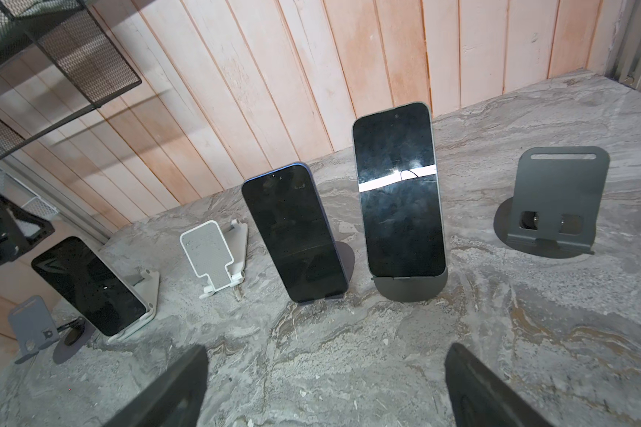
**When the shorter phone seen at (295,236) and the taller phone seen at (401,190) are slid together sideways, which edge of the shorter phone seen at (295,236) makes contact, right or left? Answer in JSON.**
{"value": "right"}

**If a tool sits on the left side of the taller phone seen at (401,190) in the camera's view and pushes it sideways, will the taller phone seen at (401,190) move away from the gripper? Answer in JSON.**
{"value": "yes"}

